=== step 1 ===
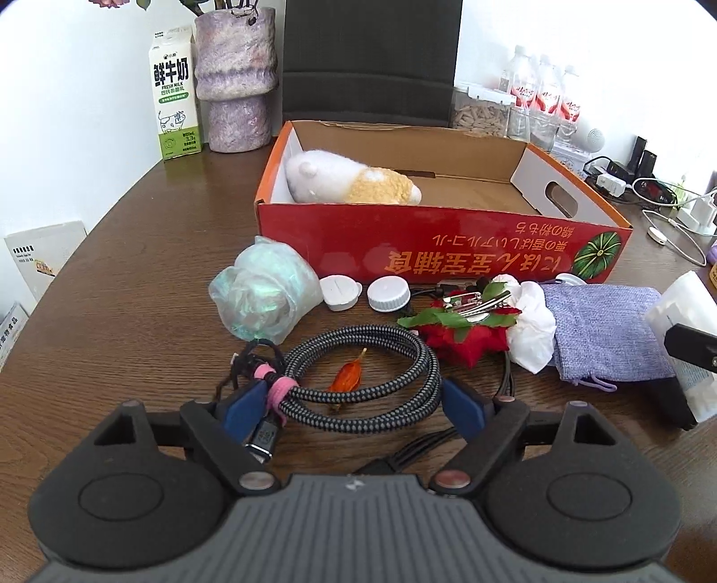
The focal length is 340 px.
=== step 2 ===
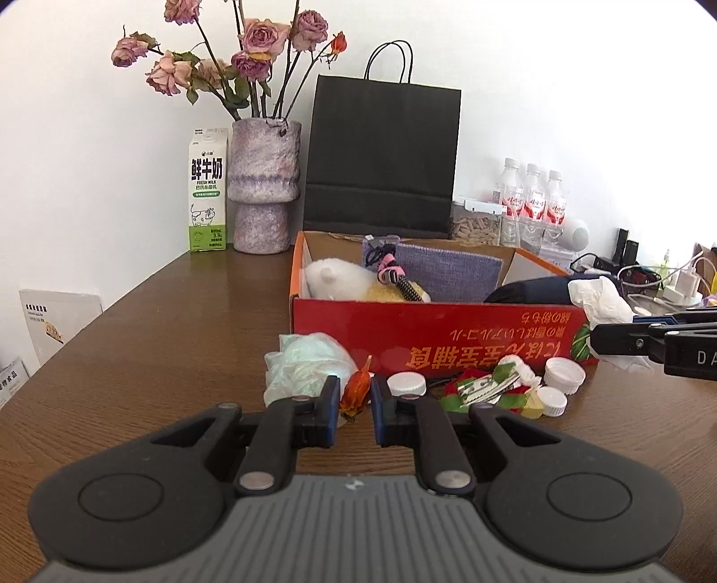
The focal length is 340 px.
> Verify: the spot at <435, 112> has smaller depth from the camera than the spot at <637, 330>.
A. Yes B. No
B.
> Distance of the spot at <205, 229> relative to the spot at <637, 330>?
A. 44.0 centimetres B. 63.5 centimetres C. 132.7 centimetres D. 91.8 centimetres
B.
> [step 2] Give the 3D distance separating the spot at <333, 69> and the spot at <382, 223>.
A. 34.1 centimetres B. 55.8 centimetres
A.
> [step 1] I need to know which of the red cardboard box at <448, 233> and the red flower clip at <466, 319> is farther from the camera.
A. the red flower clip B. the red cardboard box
B.
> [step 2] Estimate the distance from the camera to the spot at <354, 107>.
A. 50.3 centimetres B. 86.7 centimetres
A.
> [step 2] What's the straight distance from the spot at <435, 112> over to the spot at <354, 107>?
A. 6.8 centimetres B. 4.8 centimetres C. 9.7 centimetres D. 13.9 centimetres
D.
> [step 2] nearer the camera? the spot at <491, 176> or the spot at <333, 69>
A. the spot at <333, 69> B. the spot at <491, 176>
A.
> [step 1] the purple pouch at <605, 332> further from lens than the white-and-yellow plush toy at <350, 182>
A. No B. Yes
A.
